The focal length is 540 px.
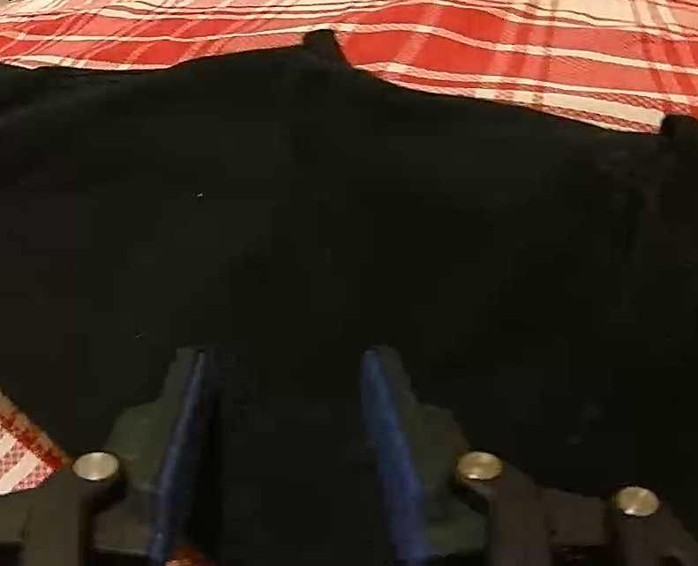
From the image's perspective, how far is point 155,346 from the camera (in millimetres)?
134

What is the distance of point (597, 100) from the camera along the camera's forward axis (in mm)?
185

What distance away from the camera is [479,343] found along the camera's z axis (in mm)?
129

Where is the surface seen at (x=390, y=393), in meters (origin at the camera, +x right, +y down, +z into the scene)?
(0.008, 0.021, 0.102)

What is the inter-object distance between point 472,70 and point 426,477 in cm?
17.8

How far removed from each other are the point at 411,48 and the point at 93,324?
0.581ft

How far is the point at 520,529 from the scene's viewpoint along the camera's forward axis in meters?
0.067

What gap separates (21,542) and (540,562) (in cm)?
6.8

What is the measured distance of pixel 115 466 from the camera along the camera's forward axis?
0.071m

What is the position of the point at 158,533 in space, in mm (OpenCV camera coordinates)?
(-25, 35, 65)

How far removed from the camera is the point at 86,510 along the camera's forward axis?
2.50 inches

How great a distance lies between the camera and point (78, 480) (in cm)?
6.7

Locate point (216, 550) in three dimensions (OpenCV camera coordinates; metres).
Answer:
(-0.026, 0.057, 0.101)

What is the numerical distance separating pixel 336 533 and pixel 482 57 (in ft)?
0.636

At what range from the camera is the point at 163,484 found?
73 mm

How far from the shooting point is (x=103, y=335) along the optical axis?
0.452 ft
